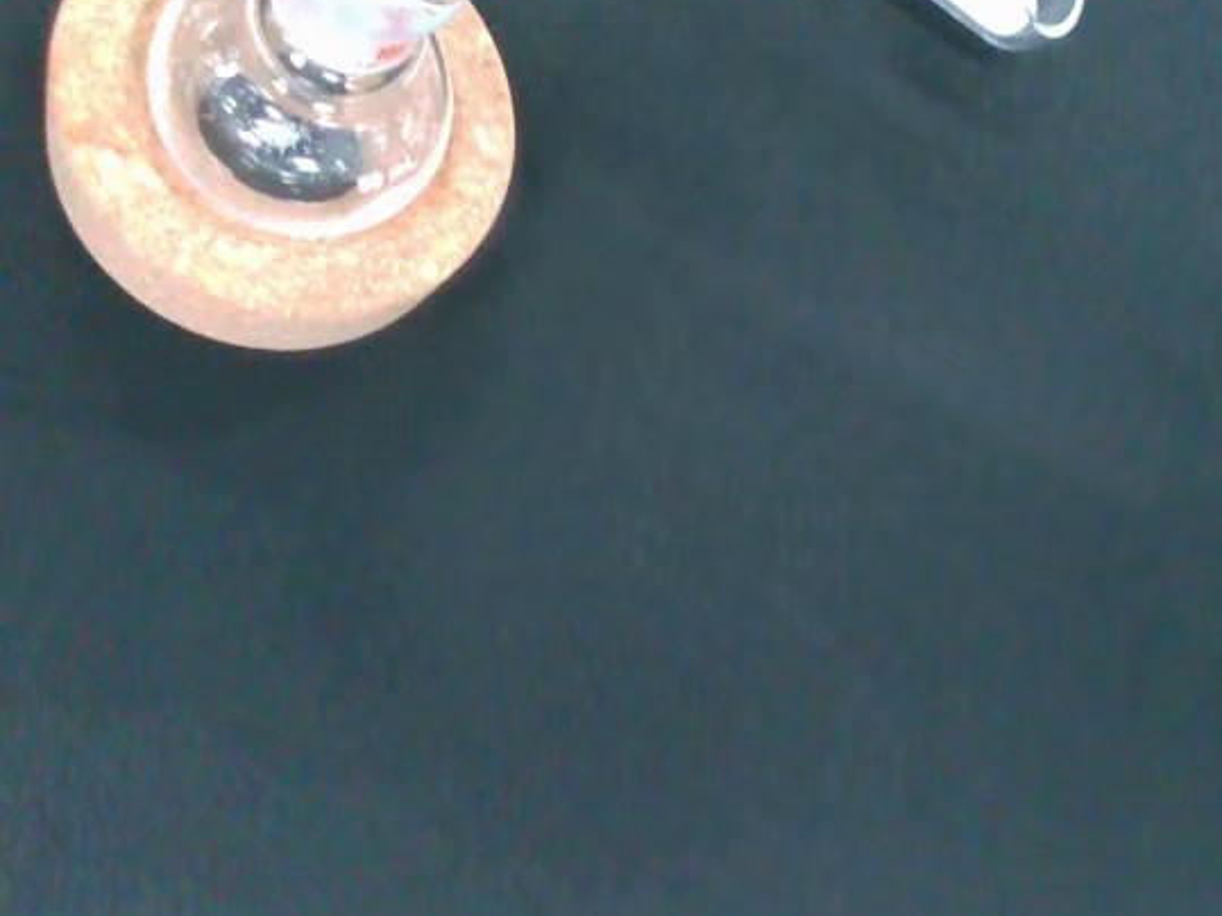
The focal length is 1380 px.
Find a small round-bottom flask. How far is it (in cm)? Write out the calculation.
Position in the image: (284, 132)
Opposite edges: (56, 173), (507, 83)
Span in the image = √((507 - 56)² + (173 - 83)²) = 460 px
Real span ≈ 7.9 cm
Distance = focal length · real span / span in the image = 1380 · 7.9 / 460 = 23.7 cm
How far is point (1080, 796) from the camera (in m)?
0.34
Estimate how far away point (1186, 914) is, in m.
0.35
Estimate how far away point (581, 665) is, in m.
0.28
